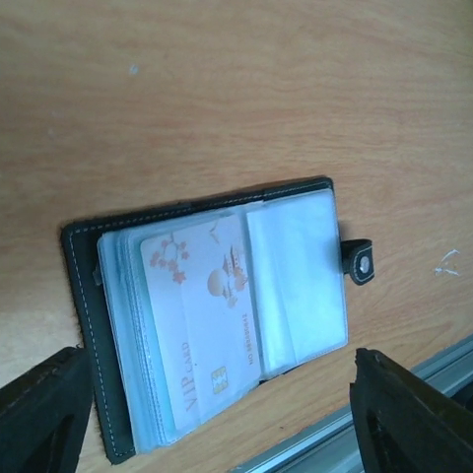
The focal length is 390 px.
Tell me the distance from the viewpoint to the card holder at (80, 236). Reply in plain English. The distance from the camera to the card holder at (80, 236) comes out to 0.148 m.
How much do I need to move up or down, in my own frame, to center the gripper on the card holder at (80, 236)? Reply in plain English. In the tool frame, the card holder at (80, 236)'s up/down displacement from the approach line is 0.007 m up.
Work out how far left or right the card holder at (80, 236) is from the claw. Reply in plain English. Measured sideways from the fingers, the position of the card holder at (80, 236) is 0.055 m left.
